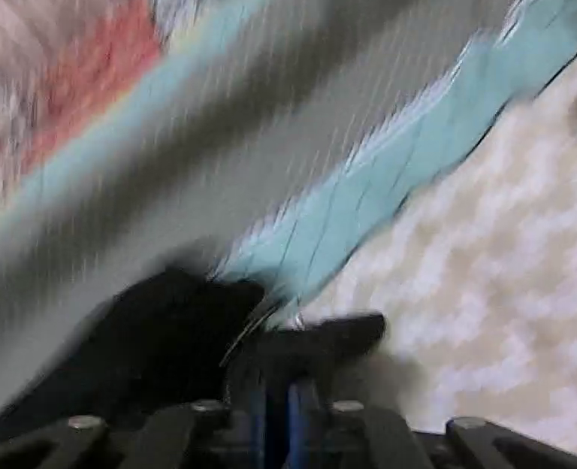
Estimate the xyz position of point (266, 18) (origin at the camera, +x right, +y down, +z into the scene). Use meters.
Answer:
(-0.021, -0.215, 0.534)

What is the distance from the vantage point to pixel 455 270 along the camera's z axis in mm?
250

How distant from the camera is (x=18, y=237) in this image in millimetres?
549

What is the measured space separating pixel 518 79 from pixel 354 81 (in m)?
0.181

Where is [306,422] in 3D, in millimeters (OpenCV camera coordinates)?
(3, 34, 100)

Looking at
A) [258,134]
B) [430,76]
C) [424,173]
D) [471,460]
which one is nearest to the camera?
[471,460]

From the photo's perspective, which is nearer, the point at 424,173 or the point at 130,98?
the point at 424,173

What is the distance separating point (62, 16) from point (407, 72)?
3.390 ft

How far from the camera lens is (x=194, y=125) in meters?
0.537

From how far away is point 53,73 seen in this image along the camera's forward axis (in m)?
0.949

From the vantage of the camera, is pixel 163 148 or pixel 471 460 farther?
pixel 163 148

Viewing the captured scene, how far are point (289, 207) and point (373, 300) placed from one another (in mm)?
139

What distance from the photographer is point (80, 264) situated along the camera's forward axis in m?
0.552

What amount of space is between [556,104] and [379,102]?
16.4cm

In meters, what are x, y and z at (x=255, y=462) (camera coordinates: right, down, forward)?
(-0.006, 0.039, 0.092)

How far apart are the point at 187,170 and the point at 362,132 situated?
20.3 cm

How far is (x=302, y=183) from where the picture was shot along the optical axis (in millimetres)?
411

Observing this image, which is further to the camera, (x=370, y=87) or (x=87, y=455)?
(x=370, y=87)

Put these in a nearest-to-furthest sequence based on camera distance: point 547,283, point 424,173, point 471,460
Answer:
point 471,460, point 547,283, point 424,173

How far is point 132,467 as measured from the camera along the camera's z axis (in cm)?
7.2

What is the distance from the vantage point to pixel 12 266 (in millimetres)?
550

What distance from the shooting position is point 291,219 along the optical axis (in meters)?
0.380

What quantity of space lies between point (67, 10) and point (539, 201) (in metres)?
1.221
